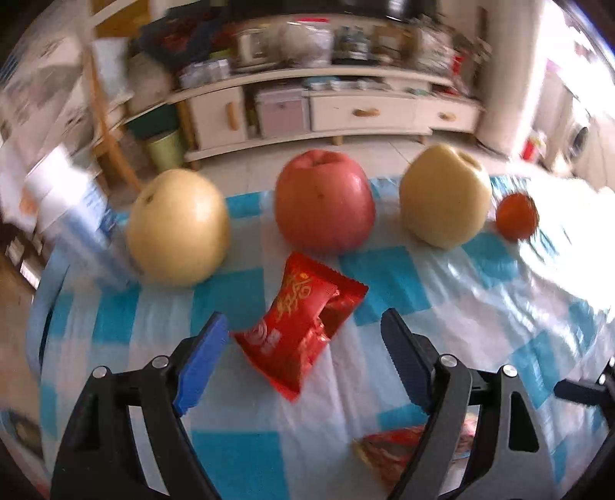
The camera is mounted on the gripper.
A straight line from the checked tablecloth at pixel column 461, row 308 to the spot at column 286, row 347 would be twelve centimetres long.
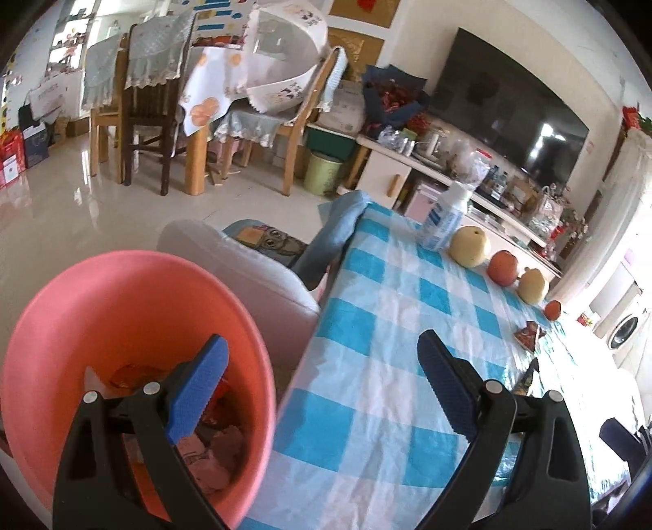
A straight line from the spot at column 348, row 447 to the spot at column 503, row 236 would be one hundred sixty-three centimetres long.
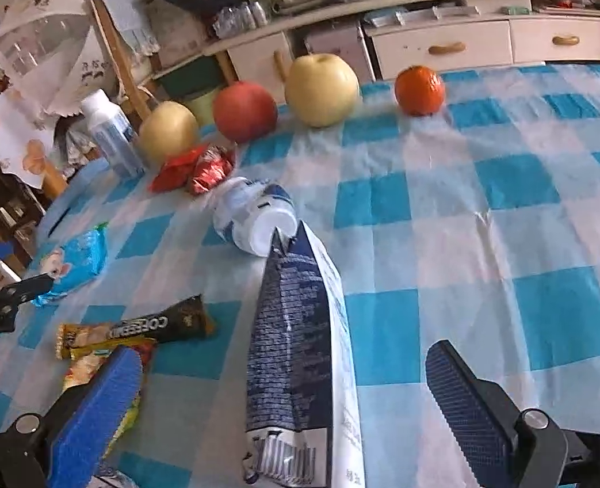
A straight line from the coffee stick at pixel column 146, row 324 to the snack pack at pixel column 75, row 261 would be fifteen centimetres long.
